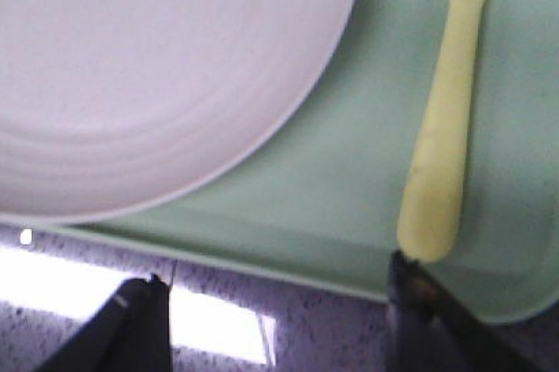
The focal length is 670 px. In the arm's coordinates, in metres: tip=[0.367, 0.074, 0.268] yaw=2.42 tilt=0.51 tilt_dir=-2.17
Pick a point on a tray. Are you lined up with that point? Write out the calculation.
Tray: at (304, 214)
Where the gripper would land: (303, 275)
Offset right in the image ≈ 0.000 m
Offset up in the image ≈ 0.023 m
Image right, in the arm's axes = (cos(yaw), sin(yaw)) = (cos(2.42), sin(2.42)) = (-0.751, 0.661)
Image up, in the arm's axes = (-sin(yaw), cos(yaw)) = (-0.661, -0.751)
Move = offset right × image right + offset up × image up = 0.000 × (-0.751, 0.661) + 0.023 × (-0.661, -0.751) = (-0.015, -0.017) m
New position = tip + move = (0.367, 0.074) + (-0.015, -0.017) = (0.352, 0.057) m
Length of the move = √((-0.015)² + (-0.017)²) = 0.023 m
Lined up (within 0.02 m)? 0.023 ≥ 0.02, so no
